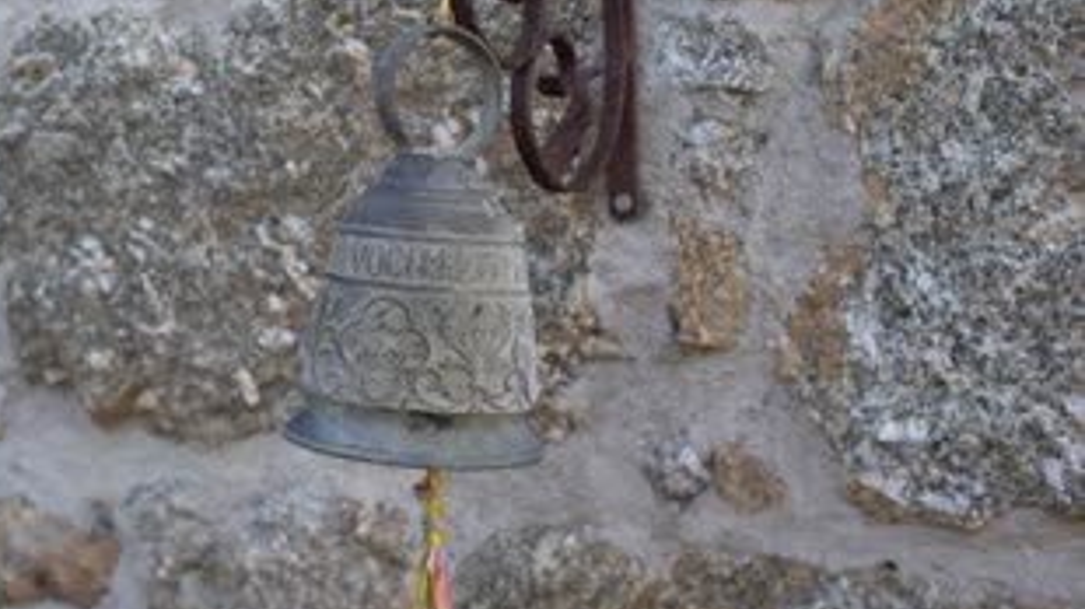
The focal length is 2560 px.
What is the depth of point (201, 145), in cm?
137.1
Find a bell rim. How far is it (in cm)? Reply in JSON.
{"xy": [421, 449], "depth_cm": 107.7}
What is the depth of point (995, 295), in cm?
112.2
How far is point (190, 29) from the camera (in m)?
1.381
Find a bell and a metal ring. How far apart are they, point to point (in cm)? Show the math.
Bell: at (425, 306), depth ≈ 106.9 cm
Metal ring: at (481, 64), depth ≈ 107.2 cm
Gap in the image plane ≈ 10.4 cm
Depth gap = 107.2 - 106.9 = 0.3 cm
Distance = √(gap in the image plane² + depth gap²) = √(10.4² + 0.3²) = 10.4 cm
